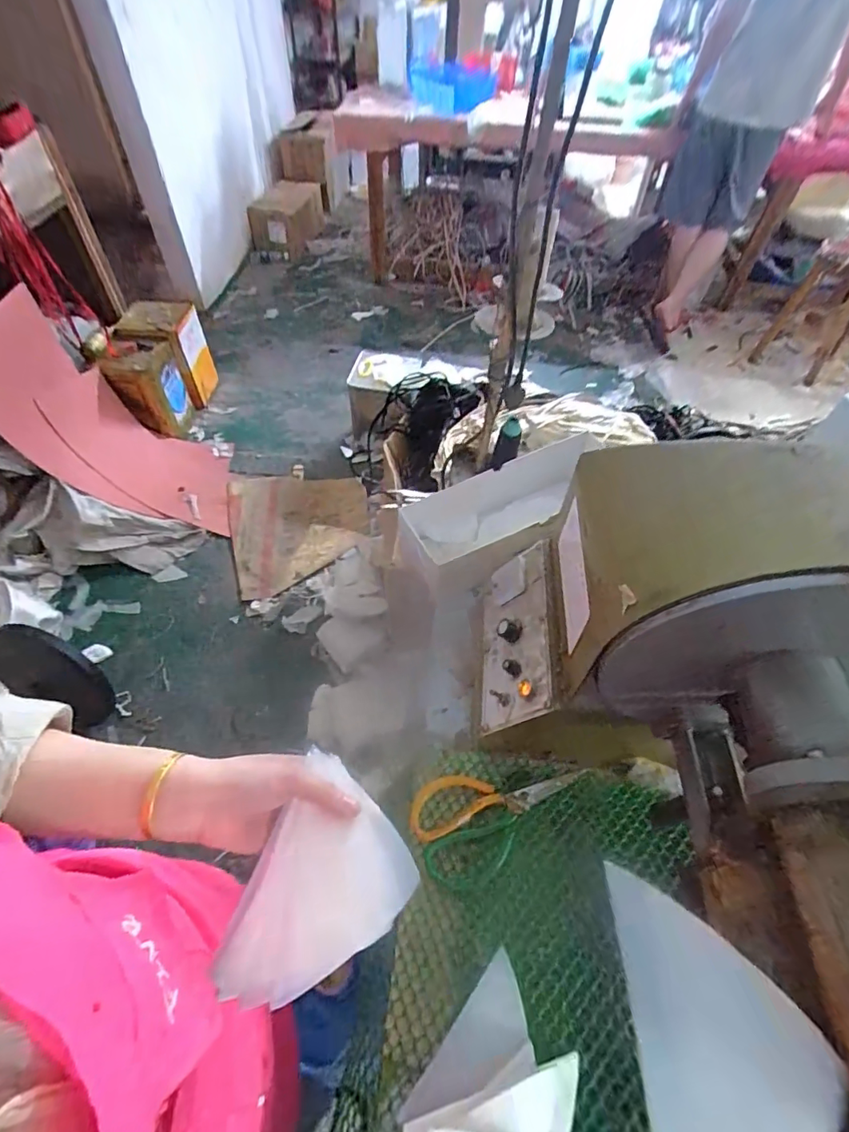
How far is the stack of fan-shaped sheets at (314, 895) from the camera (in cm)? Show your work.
Edge pixels: (338, 758), (225, 1001)
Physical size across the line of sight ≈ 17.8 cm
Apparent size = √((338 - 225)² + (1001 - 758)²) = 268 px
Focal length ≈ 500 px
Distance from the camera = focal length · physical size / apparent size = 500 · 17.8 / 268 = 33.2 cm
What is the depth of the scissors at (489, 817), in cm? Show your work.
Edge pixels: (458, 894), (624, 771)
Physical size across the line of sight ≈ 22.5 cm
Apparent size = √((624 - 458)² + (894 - 771)²) = 207 px
Distance from the camera = focal length · physical size / apparent size = 500 · 22.5 / 207 = 54.3 cm
